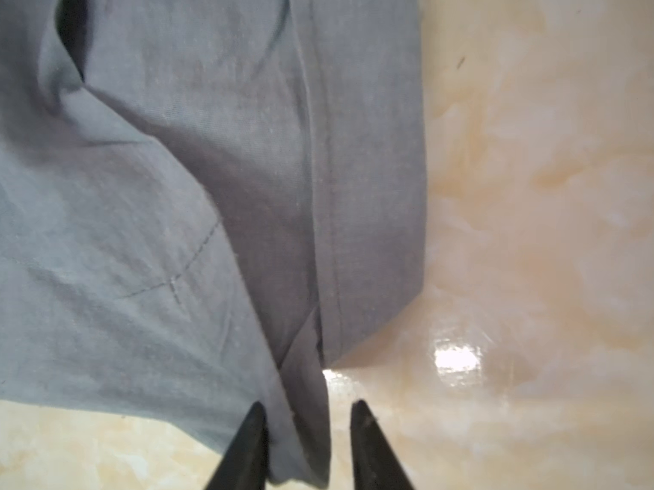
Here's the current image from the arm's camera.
Lateral offset, tool tip to the grey shirt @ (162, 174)?
Answer:
Left: 5.1cm.
In the hand cam, gripper up or down to aim squarely at the grey shirt?
Answer:
Up.
Still short of the grey shirt after the jaws advance 2cm straight ahead? (Y/N)
Answer:
Y.
